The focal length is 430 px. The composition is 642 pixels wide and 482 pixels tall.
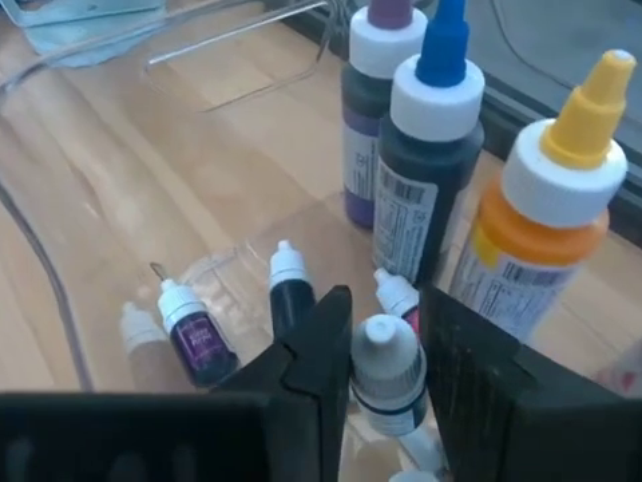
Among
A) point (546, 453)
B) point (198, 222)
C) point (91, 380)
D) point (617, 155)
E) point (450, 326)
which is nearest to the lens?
point (546, 453)

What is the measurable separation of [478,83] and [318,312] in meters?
0.090

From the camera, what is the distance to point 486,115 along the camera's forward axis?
24.8 cm

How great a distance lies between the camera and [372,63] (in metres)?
0.150

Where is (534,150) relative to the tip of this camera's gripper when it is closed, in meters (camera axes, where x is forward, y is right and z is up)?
(0.001, 0.038, 0.042)

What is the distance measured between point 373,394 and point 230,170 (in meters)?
0.180

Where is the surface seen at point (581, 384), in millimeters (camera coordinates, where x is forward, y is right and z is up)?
(60, 37, -21)

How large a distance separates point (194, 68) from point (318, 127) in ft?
0.365

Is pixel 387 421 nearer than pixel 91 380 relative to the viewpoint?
Yes

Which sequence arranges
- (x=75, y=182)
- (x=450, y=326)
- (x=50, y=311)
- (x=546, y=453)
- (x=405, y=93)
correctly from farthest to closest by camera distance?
1. (x=75, y=182)
2. (x=50, y=311)
3. (x=405, y=93)
4. (x=450, y=326)
5. (x=546, y=453)

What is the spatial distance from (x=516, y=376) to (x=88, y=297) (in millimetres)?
194

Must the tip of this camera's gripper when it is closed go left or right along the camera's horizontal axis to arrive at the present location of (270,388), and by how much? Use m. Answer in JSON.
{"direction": "left", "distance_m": 0.024}

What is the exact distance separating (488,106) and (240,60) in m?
0.176

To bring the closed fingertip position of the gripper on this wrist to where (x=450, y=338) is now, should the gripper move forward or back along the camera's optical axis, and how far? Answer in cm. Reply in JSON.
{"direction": "back", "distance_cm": 2.5}

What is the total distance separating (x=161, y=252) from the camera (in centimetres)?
21.6

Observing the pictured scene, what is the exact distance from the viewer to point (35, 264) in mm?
216

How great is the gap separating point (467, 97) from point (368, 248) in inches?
3.81

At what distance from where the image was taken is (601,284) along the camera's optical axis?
192 millimetres

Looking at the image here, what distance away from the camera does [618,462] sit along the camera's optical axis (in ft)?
0.131

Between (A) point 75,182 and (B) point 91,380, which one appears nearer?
(B) point 91,380

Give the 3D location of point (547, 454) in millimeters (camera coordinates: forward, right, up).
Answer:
(52, 28, -26)

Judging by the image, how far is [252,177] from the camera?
0.244 metres

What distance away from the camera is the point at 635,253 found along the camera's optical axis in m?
0.201

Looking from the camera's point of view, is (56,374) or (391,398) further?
(56,374)

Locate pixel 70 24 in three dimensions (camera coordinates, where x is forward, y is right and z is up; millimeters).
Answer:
(319, -177, 153)

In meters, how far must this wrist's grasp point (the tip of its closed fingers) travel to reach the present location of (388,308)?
0.070

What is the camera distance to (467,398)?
0.077m
